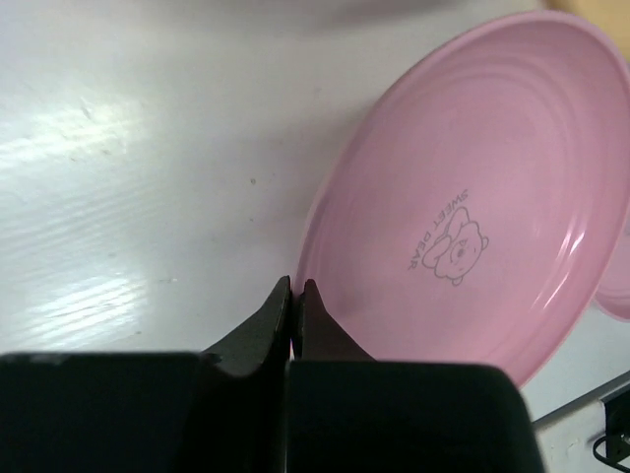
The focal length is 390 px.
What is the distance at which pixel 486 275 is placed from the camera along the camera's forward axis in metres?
0.20

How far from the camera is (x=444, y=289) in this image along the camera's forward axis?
0.19 m

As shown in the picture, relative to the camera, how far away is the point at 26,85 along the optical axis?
187 millimetres

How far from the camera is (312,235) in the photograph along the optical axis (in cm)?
14.1

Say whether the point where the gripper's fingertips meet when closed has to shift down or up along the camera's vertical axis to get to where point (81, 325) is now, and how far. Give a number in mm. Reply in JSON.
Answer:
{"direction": "down", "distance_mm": 32}

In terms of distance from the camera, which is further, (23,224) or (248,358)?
(23,224)

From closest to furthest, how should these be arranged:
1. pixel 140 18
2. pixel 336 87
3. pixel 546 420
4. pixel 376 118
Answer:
pixel 376 118, pixel 140 18, pixel 336 87, pixel 546 420

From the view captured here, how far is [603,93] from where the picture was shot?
0.17 m

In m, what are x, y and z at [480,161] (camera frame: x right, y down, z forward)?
(0.073, -0.034, 0.167)

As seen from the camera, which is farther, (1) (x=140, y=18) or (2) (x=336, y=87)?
(2) (x=336, y=87)

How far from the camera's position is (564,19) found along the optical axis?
13.6cm

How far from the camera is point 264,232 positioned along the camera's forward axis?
23.8cm

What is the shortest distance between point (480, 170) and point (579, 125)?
0.06 m

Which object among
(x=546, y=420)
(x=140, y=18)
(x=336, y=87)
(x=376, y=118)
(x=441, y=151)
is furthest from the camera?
(x=546, y=420)

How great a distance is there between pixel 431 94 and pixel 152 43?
5.86 inches

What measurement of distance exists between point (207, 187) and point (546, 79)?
0.571 ft

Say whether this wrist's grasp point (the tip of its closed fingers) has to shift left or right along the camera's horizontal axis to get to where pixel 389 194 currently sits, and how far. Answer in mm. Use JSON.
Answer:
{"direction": "right", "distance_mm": 36}

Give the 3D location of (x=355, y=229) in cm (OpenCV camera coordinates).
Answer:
(1.7, -0.4, 15.3)

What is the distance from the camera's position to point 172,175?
8.47 inches

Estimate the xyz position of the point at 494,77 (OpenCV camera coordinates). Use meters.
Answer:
(0.070, -0.062, 0.148)

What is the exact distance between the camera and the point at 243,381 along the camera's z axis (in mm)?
44

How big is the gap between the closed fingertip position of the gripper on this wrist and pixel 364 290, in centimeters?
3.3

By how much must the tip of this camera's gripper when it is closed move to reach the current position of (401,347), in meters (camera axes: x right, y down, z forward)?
(0.048, 0.034, 0.035)

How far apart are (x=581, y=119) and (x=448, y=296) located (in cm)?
10.2

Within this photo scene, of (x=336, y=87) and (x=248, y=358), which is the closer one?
(x=248, y=358)

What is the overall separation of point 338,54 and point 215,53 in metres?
0.07

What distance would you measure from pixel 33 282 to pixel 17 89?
0.323 feet
